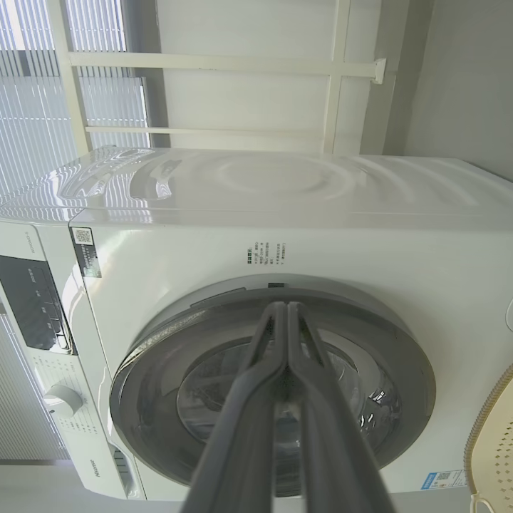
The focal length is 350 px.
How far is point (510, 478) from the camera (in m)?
0.558
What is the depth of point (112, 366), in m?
0.507
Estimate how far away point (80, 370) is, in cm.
51.2
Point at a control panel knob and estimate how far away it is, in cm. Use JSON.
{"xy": [60, 397], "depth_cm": 52.6}
